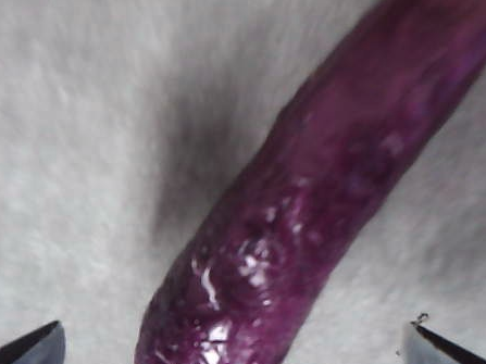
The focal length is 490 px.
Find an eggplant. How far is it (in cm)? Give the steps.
Pixel: (226, 312)
Edges: (267, 138), (374, 213)
Span in pixels = √((374 − 267)² + (213 − 138)²) = 131 px
Actual span ≈ 3.4 cm
Distance from the camera = focal length × actual span / span in pixels = 490 × 3.4 / 131 = 12.7 cm
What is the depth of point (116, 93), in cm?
15.6
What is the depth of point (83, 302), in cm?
17.8
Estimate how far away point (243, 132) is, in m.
0.151
